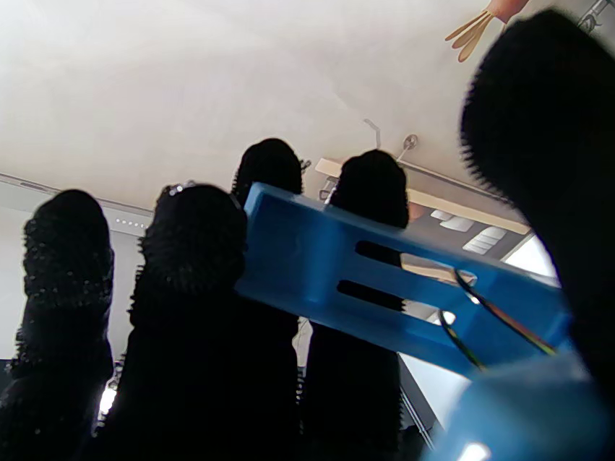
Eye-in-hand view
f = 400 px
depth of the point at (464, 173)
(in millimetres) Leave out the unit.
914
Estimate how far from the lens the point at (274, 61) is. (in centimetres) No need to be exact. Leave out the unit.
61
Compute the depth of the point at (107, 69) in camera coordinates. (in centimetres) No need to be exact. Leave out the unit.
53
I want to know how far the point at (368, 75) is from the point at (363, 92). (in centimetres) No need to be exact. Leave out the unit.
3
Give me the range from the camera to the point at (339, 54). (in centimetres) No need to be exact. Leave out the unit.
65
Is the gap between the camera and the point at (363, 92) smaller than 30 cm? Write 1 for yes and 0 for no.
0
